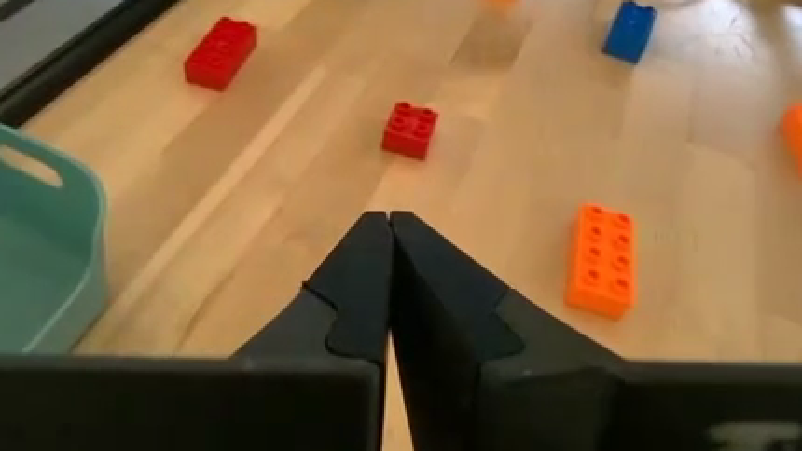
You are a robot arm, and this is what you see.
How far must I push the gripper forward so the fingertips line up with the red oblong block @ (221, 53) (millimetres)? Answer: 363 millimetres.
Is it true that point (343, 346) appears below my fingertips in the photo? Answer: Yes.
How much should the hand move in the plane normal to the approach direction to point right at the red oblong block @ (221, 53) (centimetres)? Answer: Left by 9.6 centimetres / down by 4.2 centimetres.
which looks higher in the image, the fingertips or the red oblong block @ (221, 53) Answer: The red oblong block @ (221, 53).
